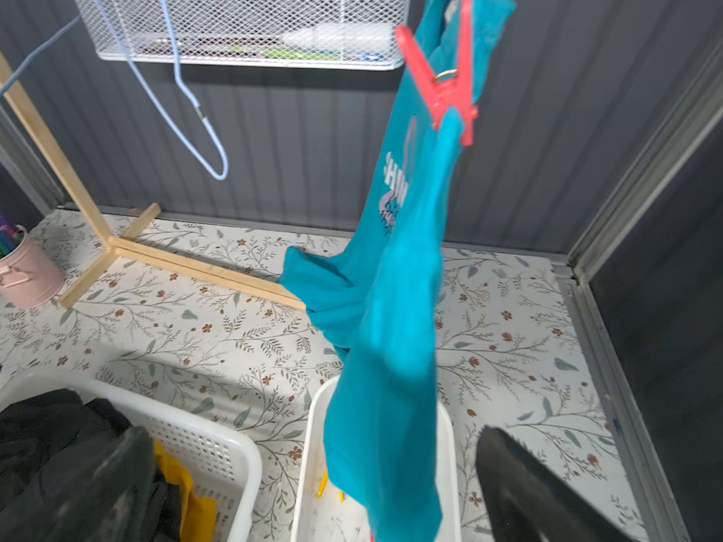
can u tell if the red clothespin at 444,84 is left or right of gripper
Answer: right
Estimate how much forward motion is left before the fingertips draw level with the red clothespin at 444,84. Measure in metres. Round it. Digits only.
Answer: 0.10
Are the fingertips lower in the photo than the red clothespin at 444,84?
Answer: yes
